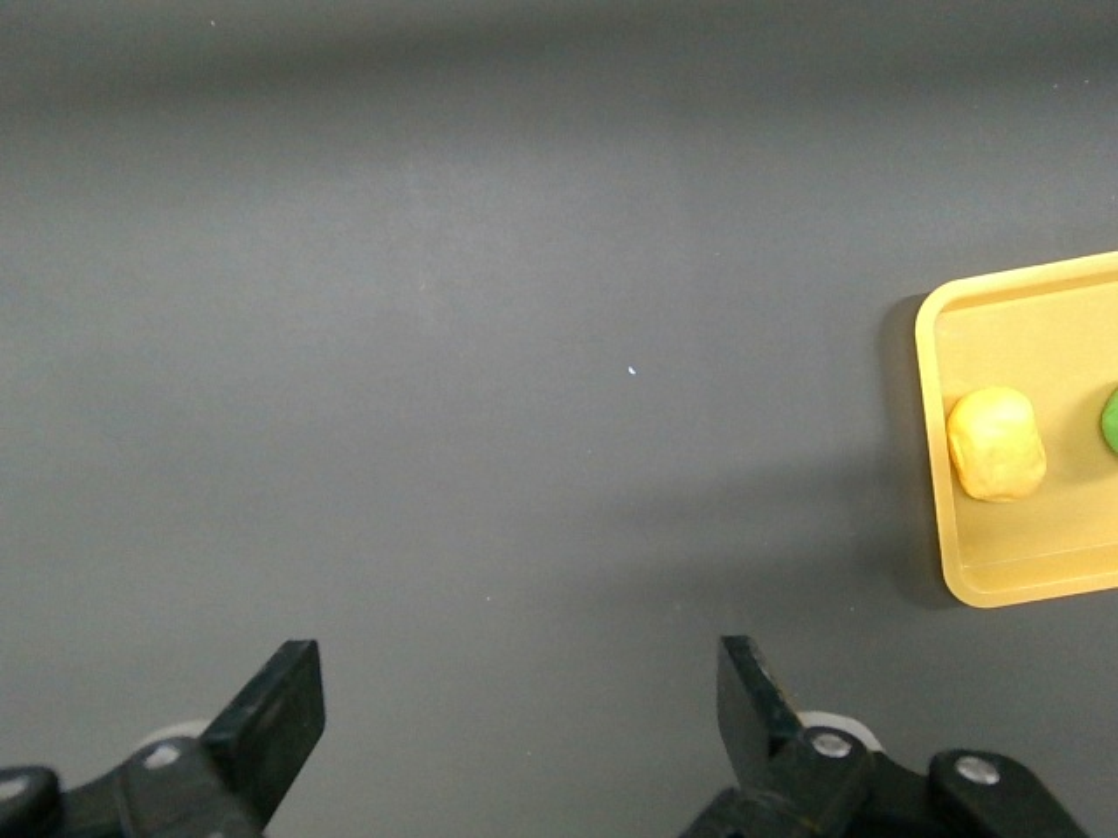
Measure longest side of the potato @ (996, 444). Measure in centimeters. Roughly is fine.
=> roughly 9 centimeters
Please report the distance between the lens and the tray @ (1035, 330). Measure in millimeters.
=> roughly 540 millimeters
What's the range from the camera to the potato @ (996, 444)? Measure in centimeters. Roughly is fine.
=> roughly 50 centimeters
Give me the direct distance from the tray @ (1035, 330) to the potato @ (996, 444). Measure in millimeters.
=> roughly 114 millimeters
